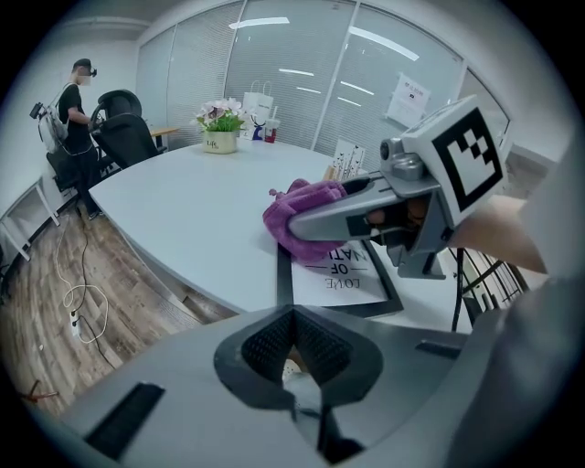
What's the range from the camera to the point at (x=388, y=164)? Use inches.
That's 4.2 in.
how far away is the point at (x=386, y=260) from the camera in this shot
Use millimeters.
Roughly 203 mm.
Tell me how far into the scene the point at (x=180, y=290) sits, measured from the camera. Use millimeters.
Roughly 630 mm from the viewpoint.
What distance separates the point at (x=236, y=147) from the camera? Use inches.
Approximately 17.9 in.
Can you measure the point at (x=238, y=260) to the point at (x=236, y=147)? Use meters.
approx 0.504 m
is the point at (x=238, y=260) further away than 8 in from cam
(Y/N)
N
